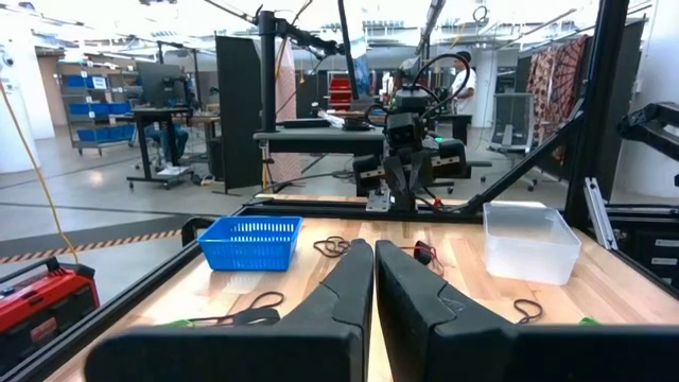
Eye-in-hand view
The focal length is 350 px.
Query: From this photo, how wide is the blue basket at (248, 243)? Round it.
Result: Approx. 15 centimetres
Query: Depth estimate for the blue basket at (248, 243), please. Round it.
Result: Approx. 53 centimetres
